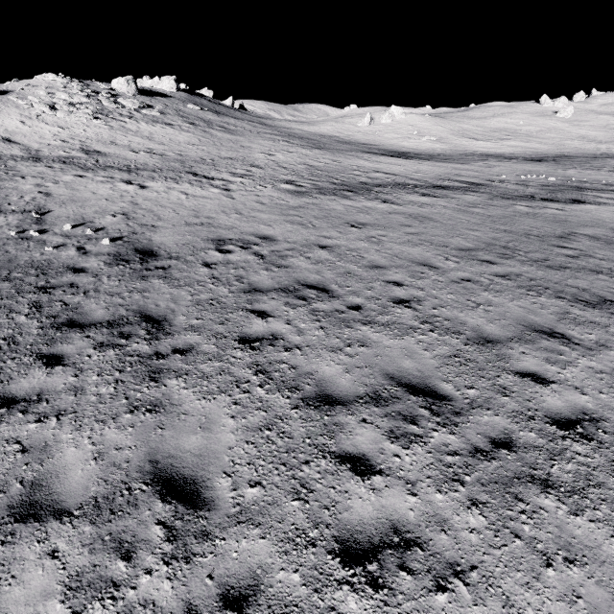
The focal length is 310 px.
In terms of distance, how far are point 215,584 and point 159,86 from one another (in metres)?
76.1

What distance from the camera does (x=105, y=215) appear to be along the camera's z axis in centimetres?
1319

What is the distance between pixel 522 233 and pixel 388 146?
149ft

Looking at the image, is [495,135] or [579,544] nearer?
[579,544]

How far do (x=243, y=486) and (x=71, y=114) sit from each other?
39940 millimetres

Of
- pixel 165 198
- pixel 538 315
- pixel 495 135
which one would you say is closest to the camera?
pixel 538 315

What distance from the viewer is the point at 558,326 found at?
7453 millimetres

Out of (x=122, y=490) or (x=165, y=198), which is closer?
(x=122, y=490)

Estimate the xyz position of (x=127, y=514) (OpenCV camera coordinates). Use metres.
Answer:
(-2.16, 2.49, 3.69)

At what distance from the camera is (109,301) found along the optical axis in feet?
24.8

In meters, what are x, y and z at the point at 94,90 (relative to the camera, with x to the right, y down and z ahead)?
(-26.00, -26.47, 37.56)

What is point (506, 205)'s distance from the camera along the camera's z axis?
1755 centimetres

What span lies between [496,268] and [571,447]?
6.89 metres

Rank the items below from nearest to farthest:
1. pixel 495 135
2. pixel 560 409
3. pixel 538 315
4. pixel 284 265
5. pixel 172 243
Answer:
pixel 560 409 → pixel 538 315 → pixel 284 265 → pixel 172 243 → pixel 495 135

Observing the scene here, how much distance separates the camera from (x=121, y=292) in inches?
314

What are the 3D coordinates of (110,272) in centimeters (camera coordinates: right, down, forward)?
(-564, -98, 882)

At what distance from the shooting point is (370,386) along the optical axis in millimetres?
5594

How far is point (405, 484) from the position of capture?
413 cm

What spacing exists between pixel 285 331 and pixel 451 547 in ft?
14.9

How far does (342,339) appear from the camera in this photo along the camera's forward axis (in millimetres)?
6715

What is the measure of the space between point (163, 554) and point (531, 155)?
60162mm

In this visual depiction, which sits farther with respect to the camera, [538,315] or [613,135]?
[613,135]

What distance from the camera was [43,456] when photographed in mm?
4238
